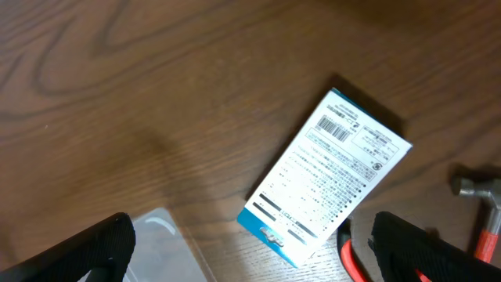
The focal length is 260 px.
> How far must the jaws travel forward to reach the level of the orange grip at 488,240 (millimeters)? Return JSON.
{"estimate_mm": 79}
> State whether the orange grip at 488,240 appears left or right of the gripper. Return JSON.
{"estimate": "right"}
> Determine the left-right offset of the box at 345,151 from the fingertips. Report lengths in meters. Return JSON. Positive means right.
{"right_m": 0.078}
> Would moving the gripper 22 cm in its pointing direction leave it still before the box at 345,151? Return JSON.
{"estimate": false}
